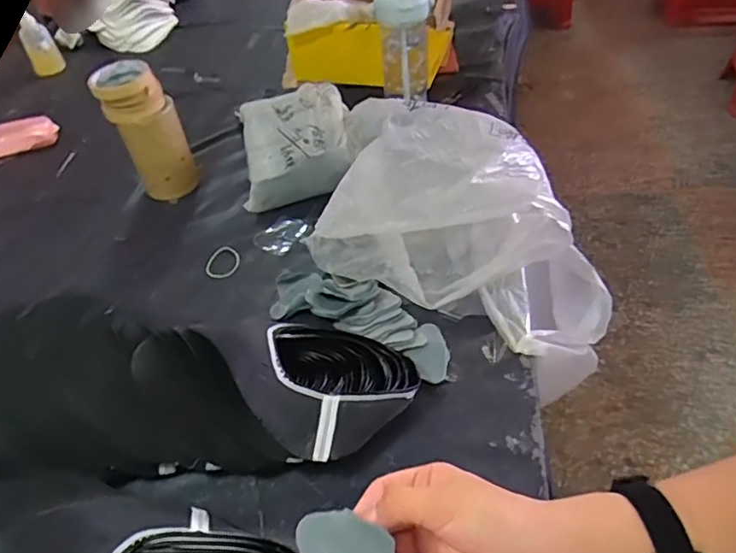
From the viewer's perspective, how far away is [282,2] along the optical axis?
149.4 centimetres

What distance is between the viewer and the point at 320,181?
0.890 m

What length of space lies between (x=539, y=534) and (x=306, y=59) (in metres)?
1.019

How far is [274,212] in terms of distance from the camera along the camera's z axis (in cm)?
89.5

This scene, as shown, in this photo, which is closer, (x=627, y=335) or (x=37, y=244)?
(x=37, y=244)

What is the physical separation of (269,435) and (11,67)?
1.160 metres

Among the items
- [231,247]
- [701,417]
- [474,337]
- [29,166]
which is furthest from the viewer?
[701,417]

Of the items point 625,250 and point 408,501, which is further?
point 625,250

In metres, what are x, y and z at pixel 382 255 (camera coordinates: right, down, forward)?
(0.019, -0.028, 0.773)

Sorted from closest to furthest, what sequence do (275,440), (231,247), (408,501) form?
(408,501)
(275,440)
(231,247)

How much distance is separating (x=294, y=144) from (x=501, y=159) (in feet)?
1.067

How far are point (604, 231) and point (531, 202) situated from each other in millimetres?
1299

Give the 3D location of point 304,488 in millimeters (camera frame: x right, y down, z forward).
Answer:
(-64, 214, 570)

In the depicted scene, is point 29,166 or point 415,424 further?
point 29,166

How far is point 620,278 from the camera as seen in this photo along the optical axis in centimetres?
171.5

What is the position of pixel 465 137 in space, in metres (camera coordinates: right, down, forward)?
(0.136, -0.193, 0.797)

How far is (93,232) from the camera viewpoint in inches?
35.75

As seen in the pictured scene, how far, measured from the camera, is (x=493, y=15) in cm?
130.9

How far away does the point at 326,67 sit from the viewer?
113.6cm

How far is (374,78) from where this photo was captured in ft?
3.690

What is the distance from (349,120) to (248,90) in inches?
16.44

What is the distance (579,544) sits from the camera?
30.7cm

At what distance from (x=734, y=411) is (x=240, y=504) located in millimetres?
1306
